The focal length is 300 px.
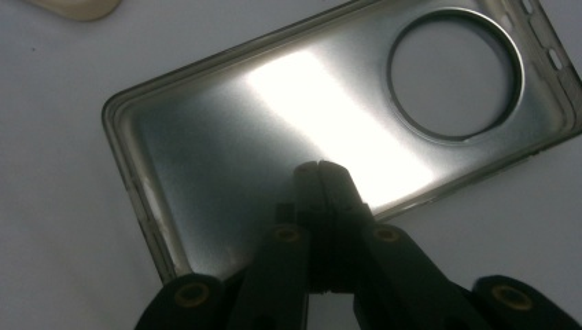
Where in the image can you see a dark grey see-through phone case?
(227,129)

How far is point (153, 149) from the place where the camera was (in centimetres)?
9.6

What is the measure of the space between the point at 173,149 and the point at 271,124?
0.130 ft

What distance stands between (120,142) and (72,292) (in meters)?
0.06

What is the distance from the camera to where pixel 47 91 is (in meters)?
0.12

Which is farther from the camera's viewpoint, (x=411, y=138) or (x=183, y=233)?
(x=411, y=138)

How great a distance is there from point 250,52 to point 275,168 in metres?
0.05

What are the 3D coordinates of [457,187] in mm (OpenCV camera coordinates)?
(67, 9, 120)

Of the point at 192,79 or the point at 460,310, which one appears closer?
the point at 460,310

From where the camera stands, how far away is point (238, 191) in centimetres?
9.6

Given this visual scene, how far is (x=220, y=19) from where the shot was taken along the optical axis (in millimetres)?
123

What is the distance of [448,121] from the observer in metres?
0.12

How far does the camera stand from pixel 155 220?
3.88 inches

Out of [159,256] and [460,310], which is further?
[159,256]

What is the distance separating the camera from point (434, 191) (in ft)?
0.39

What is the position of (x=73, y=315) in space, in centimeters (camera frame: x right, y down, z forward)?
(-8.2, 5.7, 11.1)

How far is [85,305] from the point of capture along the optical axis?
0.367 ft

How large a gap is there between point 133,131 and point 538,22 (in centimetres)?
16.6
